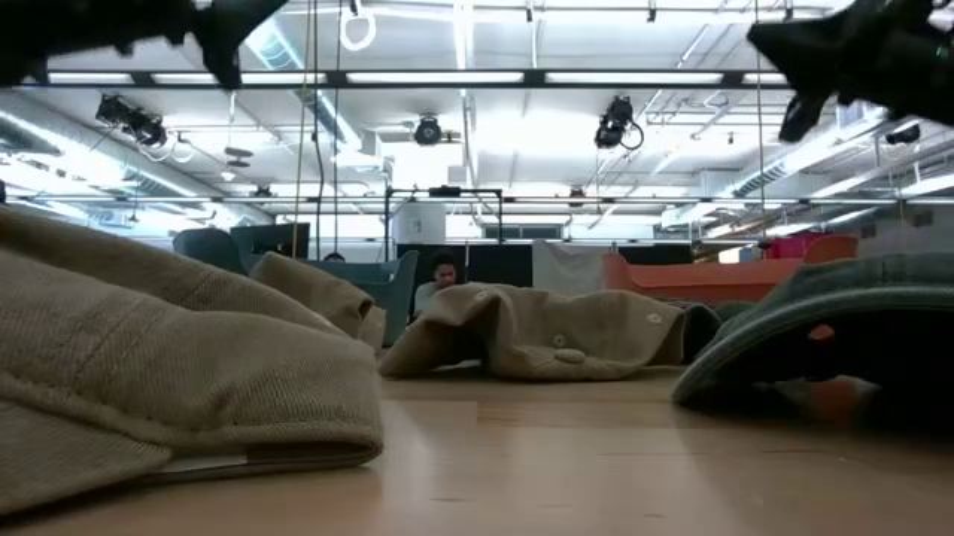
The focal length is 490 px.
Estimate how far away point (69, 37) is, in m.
0.377
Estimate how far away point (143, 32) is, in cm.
38.8
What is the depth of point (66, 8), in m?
0.363
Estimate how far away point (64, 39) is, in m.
0.377
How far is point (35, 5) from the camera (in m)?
0.358
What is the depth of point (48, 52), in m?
0.387
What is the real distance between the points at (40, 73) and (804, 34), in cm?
62.6
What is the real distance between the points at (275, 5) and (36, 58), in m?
0.188
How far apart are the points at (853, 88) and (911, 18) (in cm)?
7.2
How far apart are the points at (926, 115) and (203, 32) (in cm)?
61.8
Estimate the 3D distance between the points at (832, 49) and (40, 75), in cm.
63.5
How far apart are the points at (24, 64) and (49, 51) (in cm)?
2.3
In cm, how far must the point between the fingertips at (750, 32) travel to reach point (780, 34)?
2.7
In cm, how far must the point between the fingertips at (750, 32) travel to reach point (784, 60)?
4.0
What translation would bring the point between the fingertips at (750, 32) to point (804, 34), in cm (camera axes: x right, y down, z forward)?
3.2, 1.5, -2.5
